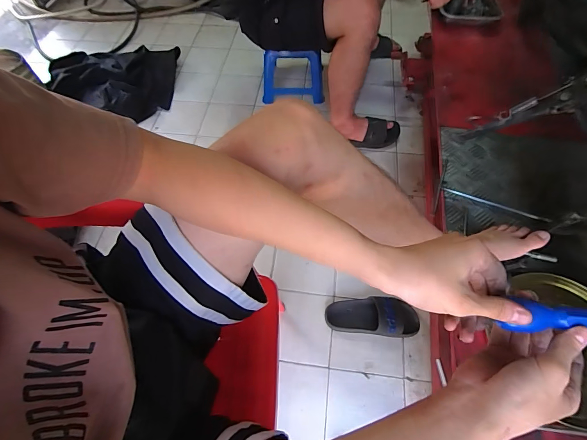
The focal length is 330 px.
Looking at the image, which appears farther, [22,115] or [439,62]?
[439,62]

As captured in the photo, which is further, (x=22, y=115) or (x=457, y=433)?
(x=457, y=433)

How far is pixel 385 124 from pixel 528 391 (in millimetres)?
1130

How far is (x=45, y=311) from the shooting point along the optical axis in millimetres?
265

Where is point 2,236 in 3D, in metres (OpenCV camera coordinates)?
(-0.223, 0.013, 0.251)

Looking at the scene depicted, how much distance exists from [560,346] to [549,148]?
76.3 centimetres

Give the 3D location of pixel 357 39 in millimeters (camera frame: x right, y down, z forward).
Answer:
(181, -511, 926)

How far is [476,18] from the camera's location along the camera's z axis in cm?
109.0

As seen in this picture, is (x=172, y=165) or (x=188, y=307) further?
(x=188, y=307)

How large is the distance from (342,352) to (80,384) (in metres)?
0.71

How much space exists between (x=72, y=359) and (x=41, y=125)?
20.9 centimetres

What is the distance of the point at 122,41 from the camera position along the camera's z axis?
1.69 meters

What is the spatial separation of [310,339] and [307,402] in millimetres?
160

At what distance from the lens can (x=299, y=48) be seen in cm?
112.6

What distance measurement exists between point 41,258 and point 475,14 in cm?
139.9

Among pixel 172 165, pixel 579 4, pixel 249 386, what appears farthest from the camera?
pixel 579 4

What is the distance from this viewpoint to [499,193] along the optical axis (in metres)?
0.78

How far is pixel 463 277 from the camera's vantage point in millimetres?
281

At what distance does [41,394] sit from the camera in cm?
27.5

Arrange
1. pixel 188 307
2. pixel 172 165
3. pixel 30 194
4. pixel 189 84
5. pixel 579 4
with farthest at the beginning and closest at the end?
1. pixel 189 84
2. pixel 579 4
3. pixel 188 307
4. pixel 172 165
5. pixel 30 194

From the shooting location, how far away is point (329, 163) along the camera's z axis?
0.39 meters

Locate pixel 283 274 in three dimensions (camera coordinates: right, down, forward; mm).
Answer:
(-32, 165, 986)

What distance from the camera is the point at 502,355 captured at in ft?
1.04
